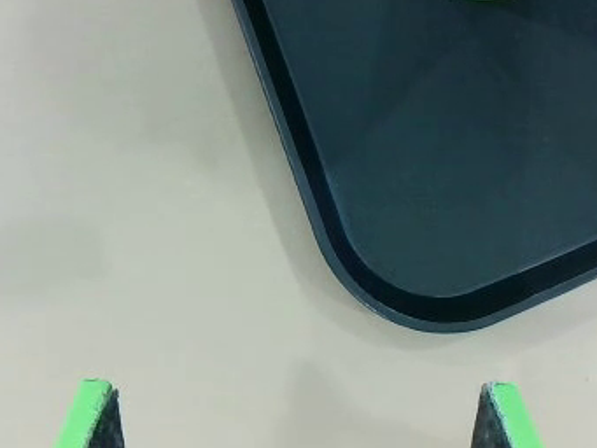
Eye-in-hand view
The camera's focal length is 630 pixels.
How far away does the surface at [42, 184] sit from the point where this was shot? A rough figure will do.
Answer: I'd estimate 0.26 metres.
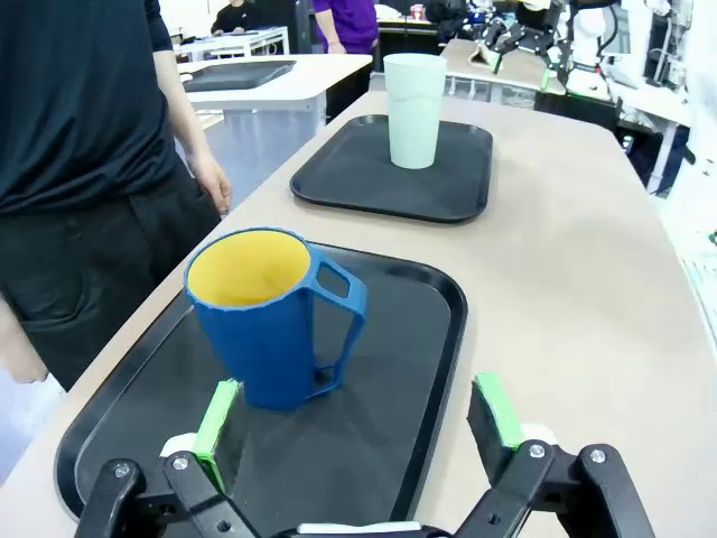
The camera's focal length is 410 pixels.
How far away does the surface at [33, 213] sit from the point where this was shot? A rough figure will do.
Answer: I'd estimate 0.35 metres.
